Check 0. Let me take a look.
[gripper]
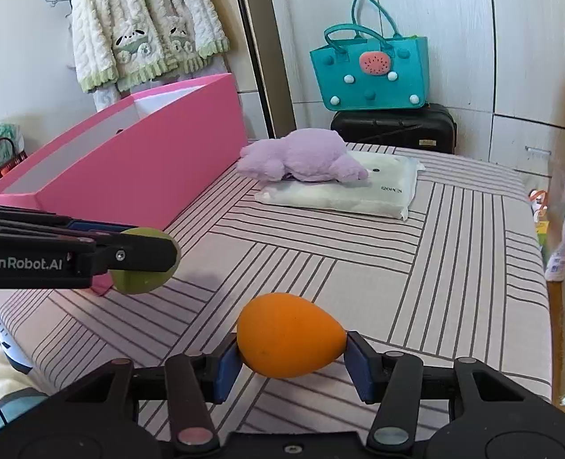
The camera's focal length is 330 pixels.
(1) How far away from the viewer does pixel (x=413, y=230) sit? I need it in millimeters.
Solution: Pixel (x=413, y=230) sits about 251 mm away.
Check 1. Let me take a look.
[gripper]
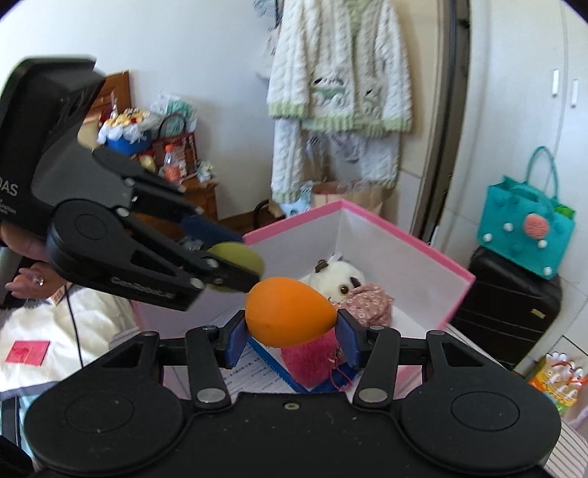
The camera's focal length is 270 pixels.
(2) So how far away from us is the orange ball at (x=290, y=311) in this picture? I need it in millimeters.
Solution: The depth is 128 mm.
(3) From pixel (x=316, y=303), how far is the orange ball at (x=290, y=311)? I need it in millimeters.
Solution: Straight line: 14 mm.
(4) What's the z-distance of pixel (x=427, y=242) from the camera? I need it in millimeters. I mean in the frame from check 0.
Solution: Roughly 237 mm.
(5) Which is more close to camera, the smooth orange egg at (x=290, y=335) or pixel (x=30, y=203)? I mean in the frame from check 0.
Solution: It's the smooth orange egg at (x=290, y=335).
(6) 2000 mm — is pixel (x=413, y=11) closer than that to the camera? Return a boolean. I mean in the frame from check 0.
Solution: true
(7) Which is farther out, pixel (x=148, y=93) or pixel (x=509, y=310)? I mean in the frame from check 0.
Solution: Pixel (x=148, y=93), I'd say.
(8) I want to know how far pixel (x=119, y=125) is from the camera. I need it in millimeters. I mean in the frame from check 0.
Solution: 454 mm or so.
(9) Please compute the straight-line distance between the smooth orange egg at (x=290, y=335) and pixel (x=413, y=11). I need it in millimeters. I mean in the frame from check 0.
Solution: Roughly 1024 mm.
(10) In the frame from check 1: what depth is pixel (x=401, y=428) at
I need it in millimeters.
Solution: Approximately 46 mm.
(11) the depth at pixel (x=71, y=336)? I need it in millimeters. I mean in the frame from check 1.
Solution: About 515 mm.
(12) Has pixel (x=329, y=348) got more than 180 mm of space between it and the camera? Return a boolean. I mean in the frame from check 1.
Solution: true
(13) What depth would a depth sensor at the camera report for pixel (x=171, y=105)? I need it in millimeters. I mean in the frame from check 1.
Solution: It's about 1013 mm away.
